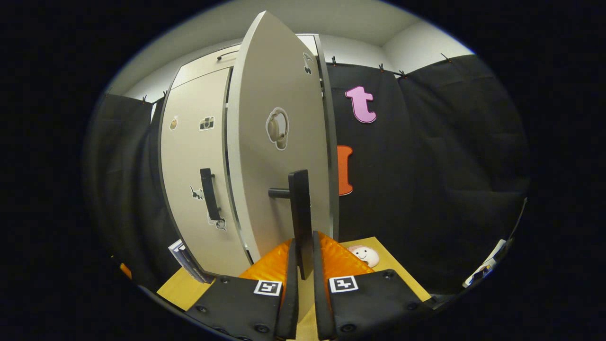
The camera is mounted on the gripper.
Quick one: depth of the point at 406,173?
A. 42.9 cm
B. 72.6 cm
B.
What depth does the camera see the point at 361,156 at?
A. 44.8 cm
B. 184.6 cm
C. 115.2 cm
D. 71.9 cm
D.
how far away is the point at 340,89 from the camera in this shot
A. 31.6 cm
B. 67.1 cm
B.
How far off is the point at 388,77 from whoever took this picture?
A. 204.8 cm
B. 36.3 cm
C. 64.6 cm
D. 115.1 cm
C.
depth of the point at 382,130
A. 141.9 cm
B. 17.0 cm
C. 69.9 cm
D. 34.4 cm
C.
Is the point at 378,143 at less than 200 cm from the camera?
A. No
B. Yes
B.
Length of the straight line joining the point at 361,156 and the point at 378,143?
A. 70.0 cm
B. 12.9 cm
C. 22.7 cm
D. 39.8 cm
B.
